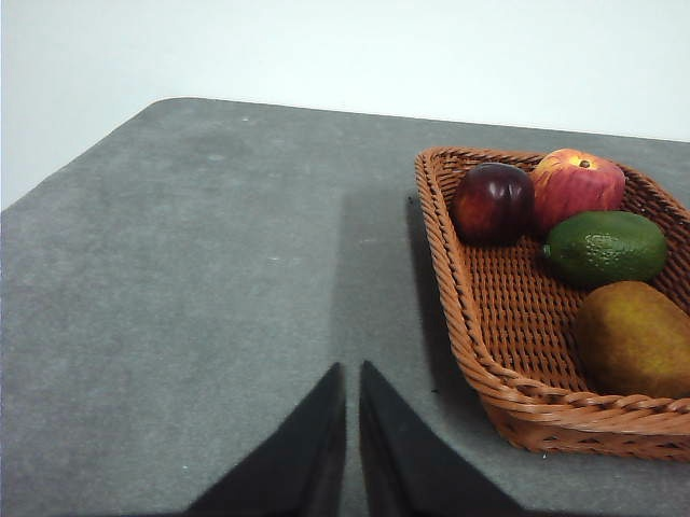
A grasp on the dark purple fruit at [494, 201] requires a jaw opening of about 62 mm.
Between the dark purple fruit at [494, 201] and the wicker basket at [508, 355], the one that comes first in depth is the wicker basket.
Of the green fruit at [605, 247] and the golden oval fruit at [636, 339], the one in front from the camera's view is the golden oval fruit.
